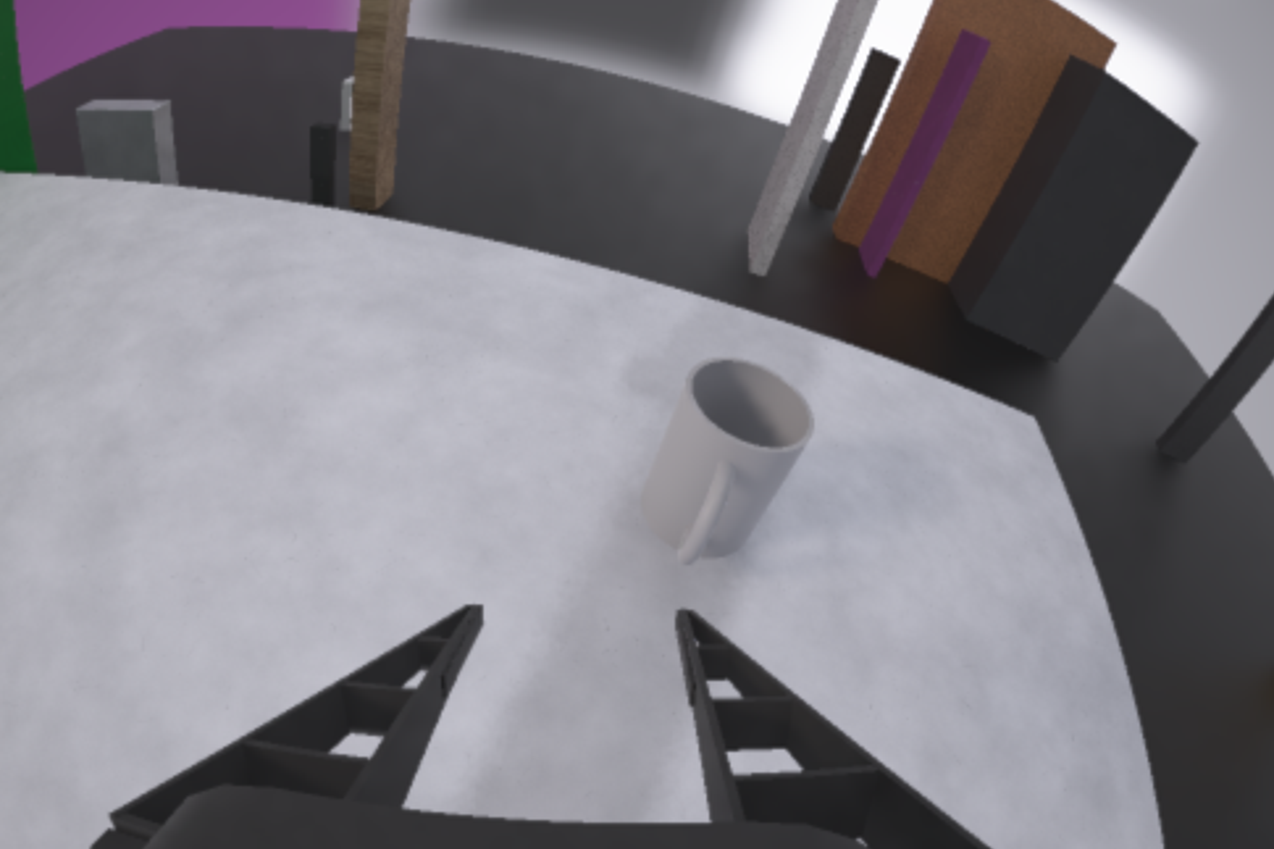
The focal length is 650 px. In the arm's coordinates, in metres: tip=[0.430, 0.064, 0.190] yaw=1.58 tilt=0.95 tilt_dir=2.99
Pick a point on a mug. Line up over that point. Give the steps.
Mug: at (705, 453)
Where the gripper would land, going straight down: (520, 775)
Offset right in the image ≈ 0.069 m
Offset up in the image ≈ 0.144 m
Image right, in the arm's axes = (cos(yaw), sin(yaw)) = (cos(1.58), sin(1.58)) = (-0.009, 1.000)
Image up, in the arm's axes = (-sin(yaw), cos(yaw)) = (-1.000, -0.009)
Move = offset right × image right + offset up × image up = 0.069 × (-0.009, 1.000) + 0.144 × (-1.000, -0.009) = (-0.145, 0.068) m
New position = tip + move = (0.430, 0.064) + (-0.145, 0.068) = (0.285, 0.132) m
Length of the move = √((-0.145)² + 0.068²) = 0.160 m
Lined up already (within 0.02 m)? 0.160 ≥ 0.02, so no
